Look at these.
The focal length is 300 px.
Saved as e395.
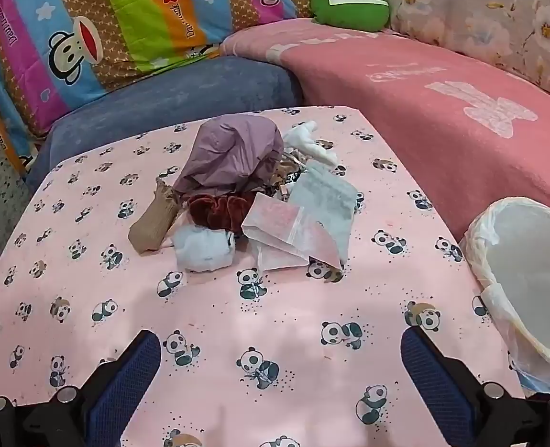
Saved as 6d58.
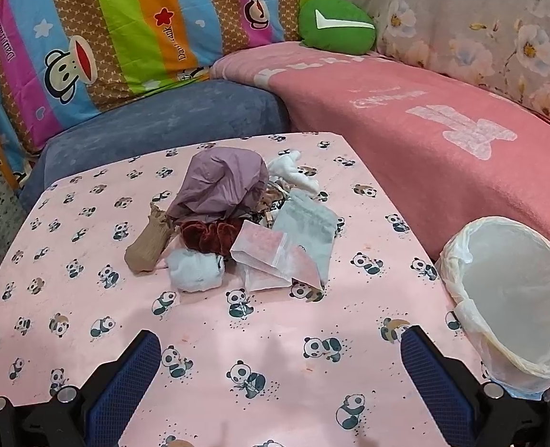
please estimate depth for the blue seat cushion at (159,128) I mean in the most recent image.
approximately 690mm
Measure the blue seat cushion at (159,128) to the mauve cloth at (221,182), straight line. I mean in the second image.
approximately 515mm
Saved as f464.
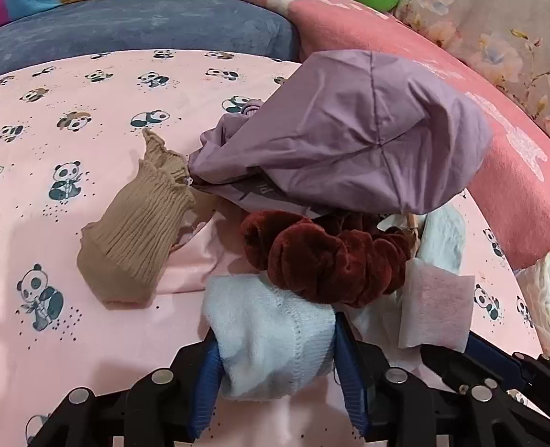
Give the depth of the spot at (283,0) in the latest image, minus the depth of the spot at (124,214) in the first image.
205mm
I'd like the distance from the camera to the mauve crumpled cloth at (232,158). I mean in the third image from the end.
approximately 257mm
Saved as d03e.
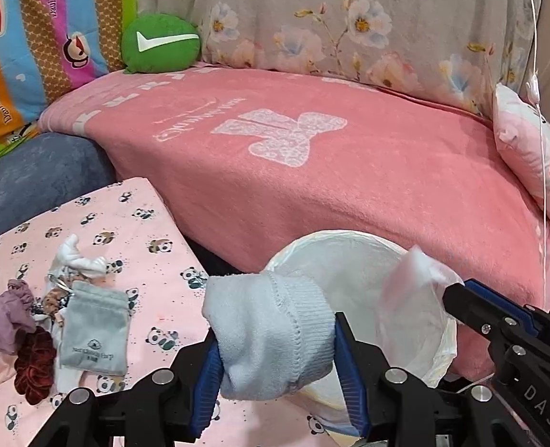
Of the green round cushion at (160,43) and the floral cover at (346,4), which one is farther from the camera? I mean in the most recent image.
the green round cushion
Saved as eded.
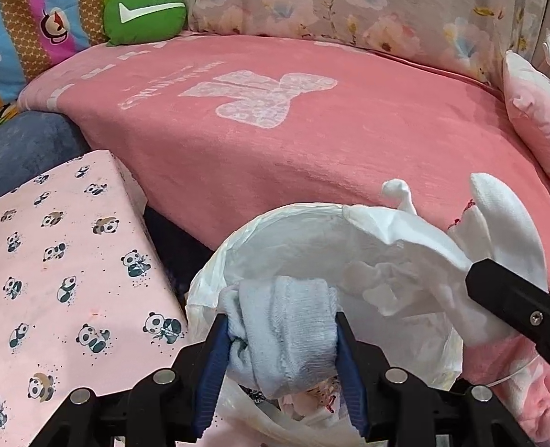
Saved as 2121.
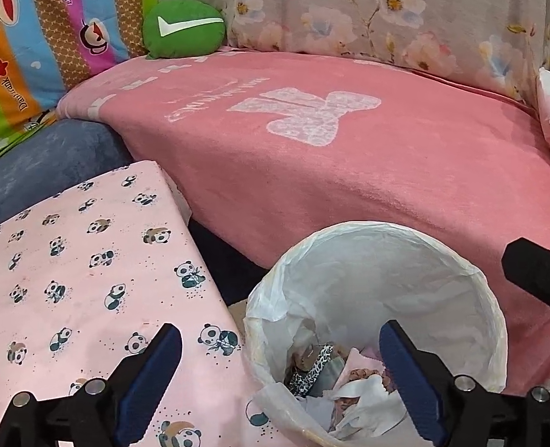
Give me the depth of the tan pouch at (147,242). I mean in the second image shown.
approximately 323mm
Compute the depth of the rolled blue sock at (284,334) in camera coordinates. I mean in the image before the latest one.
approximately 107mm
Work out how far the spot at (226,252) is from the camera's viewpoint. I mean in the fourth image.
approximately 590mm
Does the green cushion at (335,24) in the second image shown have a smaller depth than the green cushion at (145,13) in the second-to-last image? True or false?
false
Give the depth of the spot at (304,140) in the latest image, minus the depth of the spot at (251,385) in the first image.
199mm
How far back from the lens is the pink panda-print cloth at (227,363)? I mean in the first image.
approximately 215mm
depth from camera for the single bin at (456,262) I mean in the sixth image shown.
approximately 269mm
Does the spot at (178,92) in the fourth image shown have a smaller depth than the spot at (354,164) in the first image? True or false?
false
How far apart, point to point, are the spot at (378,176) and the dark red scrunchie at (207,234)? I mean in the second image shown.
approximately 445mm
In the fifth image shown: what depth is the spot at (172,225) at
approximately 593mm
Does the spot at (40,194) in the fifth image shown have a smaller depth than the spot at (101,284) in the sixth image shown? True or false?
false
